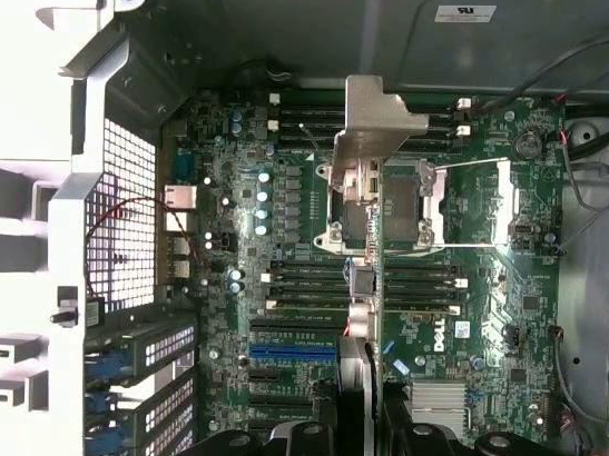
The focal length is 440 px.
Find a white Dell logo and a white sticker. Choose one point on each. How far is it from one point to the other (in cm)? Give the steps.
White Dell logo: at (439, 347), depth ≈ 34.6 cm
White sticker: at (461, 12), depth ≈ 23.3 cm
Offset across the image ≈ 20.0 cm
Depth offset = 34.6 - 23.3 = 11.3 cm
Total distance = √(offset across the image² + depth offset²) = √(20.0² + 11.3²) = 23.0 cm
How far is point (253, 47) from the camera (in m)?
0.283
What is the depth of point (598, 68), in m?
0.286
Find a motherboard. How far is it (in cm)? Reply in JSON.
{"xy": [471, 218], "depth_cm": 34.1}
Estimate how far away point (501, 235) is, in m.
0.294
